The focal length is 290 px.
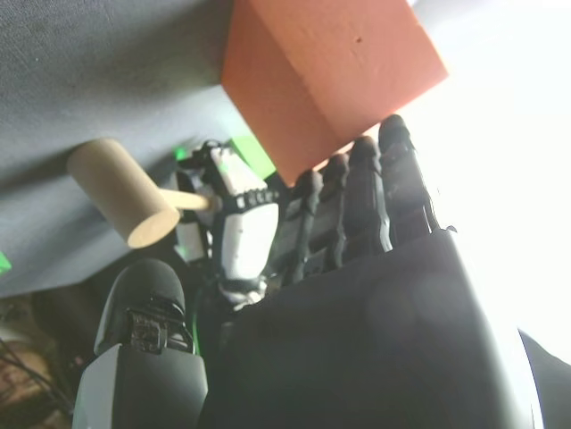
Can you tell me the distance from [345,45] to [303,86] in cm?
3.6

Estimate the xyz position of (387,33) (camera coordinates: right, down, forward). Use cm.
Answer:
(4.8, -11.4, 17.2)

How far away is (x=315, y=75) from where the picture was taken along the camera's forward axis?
161mm

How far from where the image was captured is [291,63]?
0.158 metres

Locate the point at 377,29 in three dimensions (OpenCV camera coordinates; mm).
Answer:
(42, -115, 170)

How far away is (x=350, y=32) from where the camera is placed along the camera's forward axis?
166mm

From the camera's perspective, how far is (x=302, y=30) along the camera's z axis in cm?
15.9

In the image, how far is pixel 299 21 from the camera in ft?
0.521

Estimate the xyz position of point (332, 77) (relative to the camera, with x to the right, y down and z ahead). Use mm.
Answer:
(15, -84, 163)

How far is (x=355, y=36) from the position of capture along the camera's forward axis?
0.548 feet

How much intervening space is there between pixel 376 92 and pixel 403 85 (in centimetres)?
2.0

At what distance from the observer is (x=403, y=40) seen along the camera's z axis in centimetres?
17.5

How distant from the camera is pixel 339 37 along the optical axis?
0.165 meters

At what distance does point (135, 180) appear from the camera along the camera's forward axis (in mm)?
206
